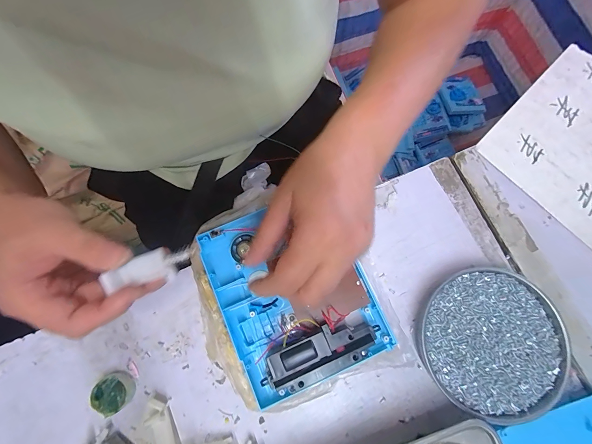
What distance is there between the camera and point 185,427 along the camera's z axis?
11.03 inches

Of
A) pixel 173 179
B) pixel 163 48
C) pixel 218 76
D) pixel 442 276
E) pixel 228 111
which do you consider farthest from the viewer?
pixel 173 179

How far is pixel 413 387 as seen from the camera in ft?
0.95

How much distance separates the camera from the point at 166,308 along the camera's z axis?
0.993 ft

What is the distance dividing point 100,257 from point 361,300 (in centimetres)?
21.0

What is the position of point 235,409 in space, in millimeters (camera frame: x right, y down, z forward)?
(-59, 181, 285)

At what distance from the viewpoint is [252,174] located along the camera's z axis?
0.963 feet

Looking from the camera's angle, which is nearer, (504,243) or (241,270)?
(241,270)

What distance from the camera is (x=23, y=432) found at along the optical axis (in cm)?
27.8

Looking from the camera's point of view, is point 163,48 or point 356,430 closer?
point 163,48

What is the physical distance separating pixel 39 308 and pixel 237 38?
0.21 metres

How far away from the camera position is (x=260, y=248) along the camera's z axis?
0.704 feet

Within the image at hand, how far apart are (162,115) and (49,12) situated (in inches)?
2.98

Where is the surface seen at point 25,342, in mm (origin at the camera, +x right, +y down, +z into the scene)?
(-270, 120, 292)

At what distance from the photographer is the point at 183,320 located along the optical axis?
0.989 ft

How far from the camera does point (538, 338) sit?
0.29 meters

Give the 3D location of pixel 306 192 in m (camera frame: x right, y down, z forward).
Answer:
(0.007, -0.019, 0.193)

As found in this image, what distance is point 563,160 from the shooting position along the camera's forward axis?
0.34 m

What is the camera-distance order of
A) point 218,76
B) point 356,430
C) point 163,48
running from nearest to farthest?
point 163,48
point 218,76
point 356,430

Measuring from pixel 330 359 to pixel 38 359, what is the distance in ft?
0.94

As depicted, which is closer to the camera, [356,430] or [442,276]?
[356,430]

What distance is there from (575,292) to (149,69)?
43.8 centimetres
